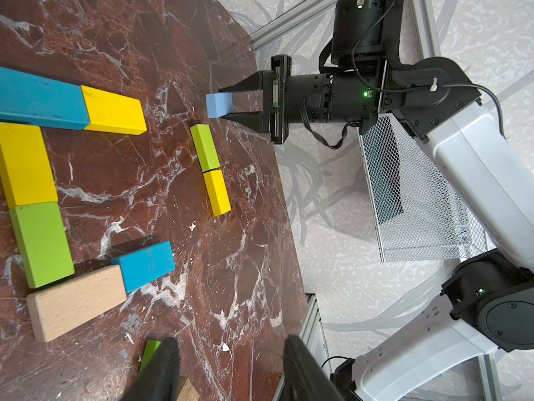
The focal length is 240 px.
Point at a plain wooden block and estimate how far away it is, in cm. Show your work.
Pixel: (62, 306)
Endpoints: (69, 280), (85, 322)
Size in the image = √((85 − 69)² + (322 − 280)²) = 45 px
Real size ≈ 3.0 cm
Depth = focal length × real size / size in the image = 240 × 3.0 / 45 = 16.0 cm
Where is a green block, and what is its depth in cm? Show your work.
Pixel: (36, 219)
Endpoints: (32, 204), (52, 281)
Size in the image = √((52 − 32)² + (281 − 204)²) = 80 px
Real size ≈ 4.9 cm
Depth = focal length × real size / size in the image = 240 × 4.9 / 80 = 14.7 cm
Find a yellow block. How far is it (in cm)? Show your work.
Pixel: (115, 111)
Endpoints: (86, 107), (143, 114)
Size in the image = √((143 − 86)² + (114 − 107)²) = 57 px
Real size ≈ 5.5 cm
Depth = focal length × real size / size in the image = 240 × 5.5 / 57 = 23.2 cm
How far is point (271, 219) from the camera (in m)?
0.549
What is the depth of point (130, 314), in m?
0.217
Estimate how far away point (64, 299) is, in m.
0.162
